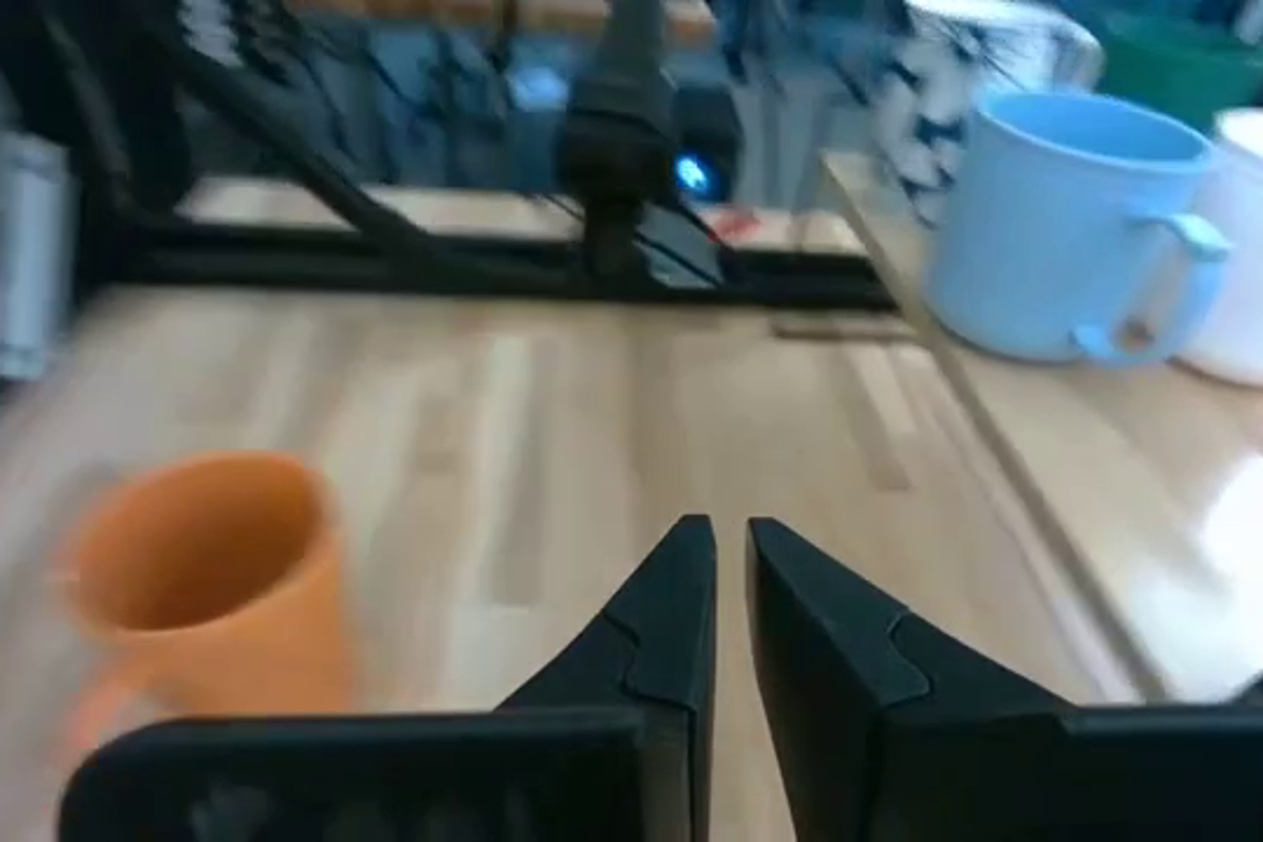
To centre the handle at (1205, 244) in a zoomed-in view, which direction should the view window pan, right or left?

right

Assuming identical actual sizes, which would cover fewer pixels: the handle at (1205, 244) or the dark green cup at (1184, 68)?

the dark green cup

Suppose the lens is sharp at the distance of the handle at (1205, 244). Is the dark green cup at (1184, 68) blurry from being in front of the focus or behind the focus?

behind the focus

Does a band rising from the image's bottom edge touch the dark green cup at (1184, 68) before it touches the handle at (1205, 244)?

no

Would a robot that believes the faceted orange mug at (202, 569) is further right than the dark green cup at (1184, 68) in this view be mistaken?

yes

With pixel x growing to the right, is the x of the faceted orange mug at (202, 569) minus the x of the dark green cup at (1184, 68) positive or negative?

negative

